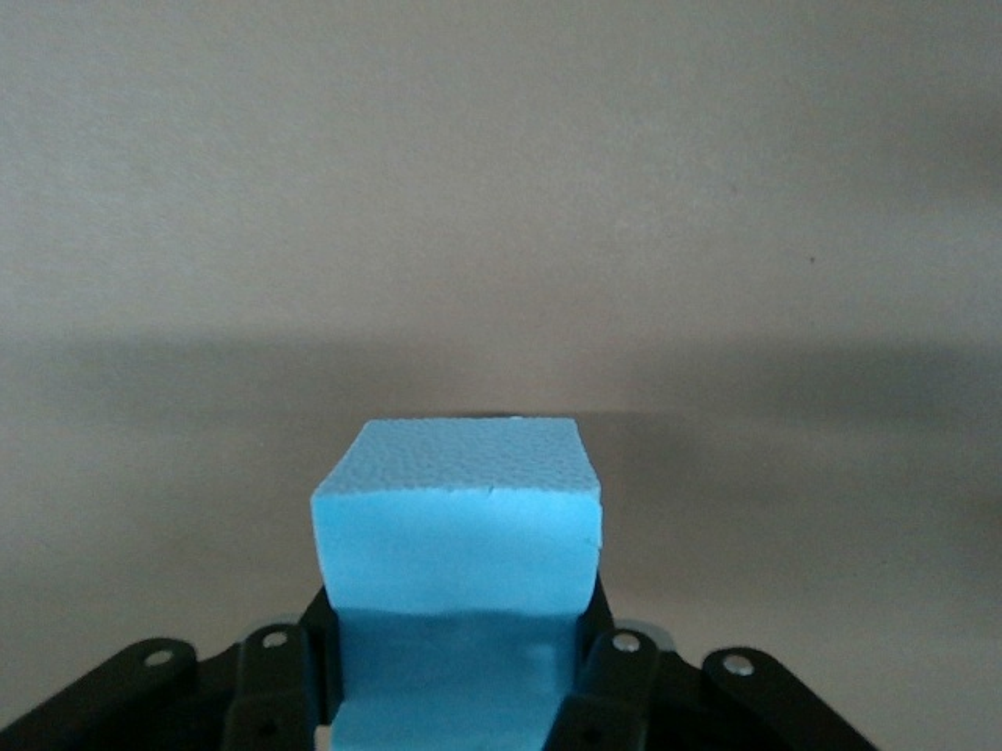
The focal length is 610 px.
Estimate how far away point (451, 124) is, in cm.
20.1
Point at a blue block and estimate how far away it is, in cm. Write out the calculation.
Pixel: (457, 528)
Endpoints: (326, 584), (594, 584)
Size in pixels = 594 - 326 = 268 px
Actual size ≈ 5.4 cm
Depth = focal length * actual size / size in pixels = 610 * 5.4 / 268 = 12.3 cm
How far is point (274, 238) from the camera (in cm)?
20.6
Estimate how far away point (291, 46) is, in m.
0.196
